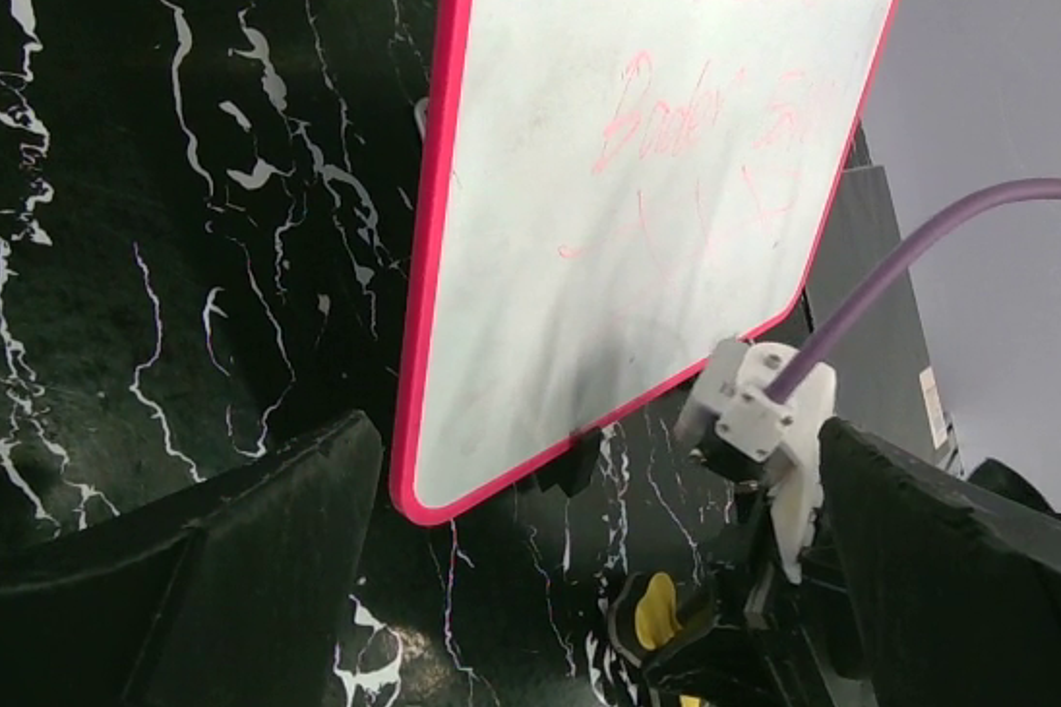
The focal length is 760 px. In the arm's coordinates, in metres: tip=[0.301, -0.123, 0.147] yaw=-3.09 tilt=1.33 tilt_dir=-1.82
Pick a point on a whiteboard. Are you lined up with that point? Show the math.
Whiteboard: at (661, 28)
Going straight down, the gripper lands at: (251, 482)
Offset right in the image ≈ 0.051 m
Offset up in the image ≈ 0.143 m
Image right, in the arm's axes = (cos(yaw), sin(yaw)) = (cos(-3.09), sin(-3.09)) = (-0.999, -0.052)
Image up, in the arm's axes = (-sin(yaw), cos(yaw)) = (0.052, -0.999)
Move = offset right * image right + offset up * image up = 0.051 * (-0.999, -0.052) + 0.143 * (0.052, -0.999) = (-0.044, -0.146) m
New position = tip + move = (0.301, -0.123) + (-0.044, -0.146) = (0.257, -0.269) m
Length of the move = sqrt((-0.044)^2 + (-0.146)^2) = 0.152 m
Lined up (within 0.02 m)? 0.152 >= 0.02, so no
